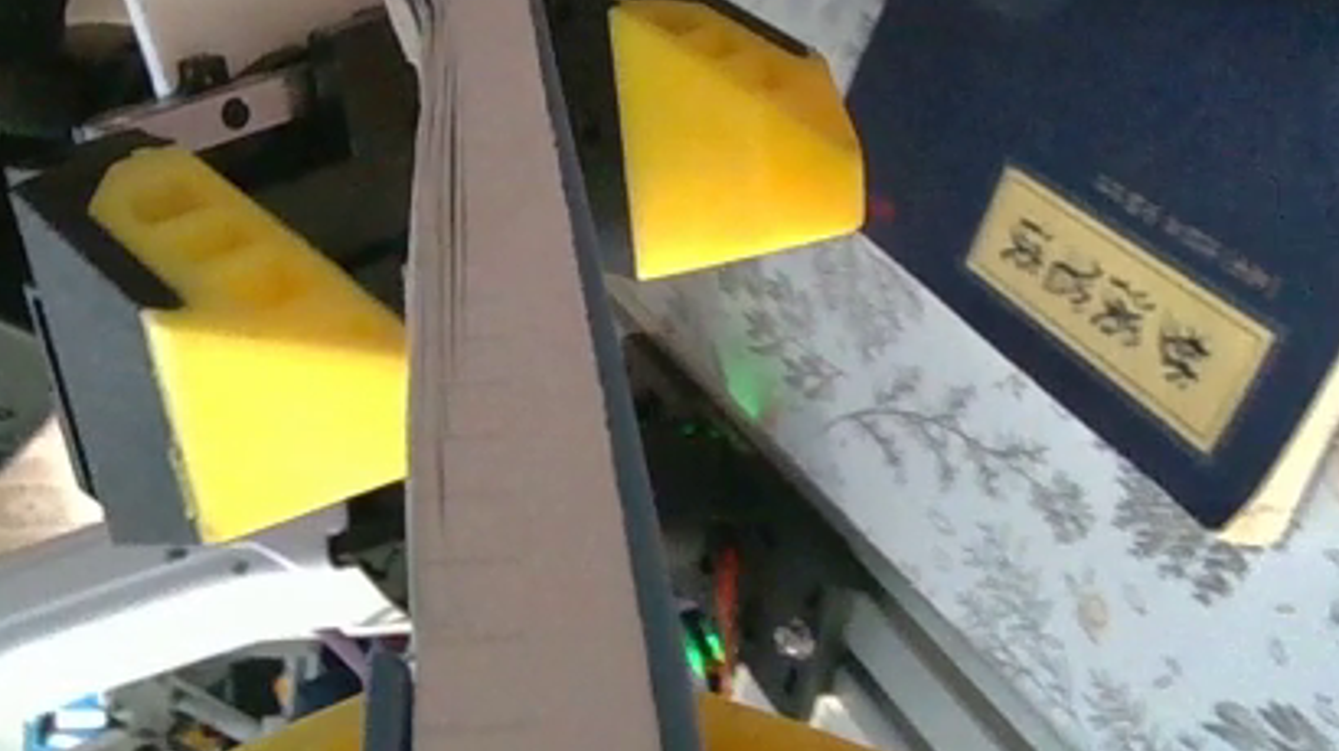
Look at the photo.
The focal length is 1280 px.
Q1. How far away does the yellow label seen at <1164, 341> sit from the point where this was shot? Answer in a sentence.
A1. From where the picture was taken, the yellow label seen at <1164, 341> is about 0.288 m away.

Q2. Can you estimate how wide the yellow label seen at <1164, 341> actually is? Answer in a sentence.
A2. To grasp the yellow label seen at <1164, 341>, the gripper must open about 0.028 m.

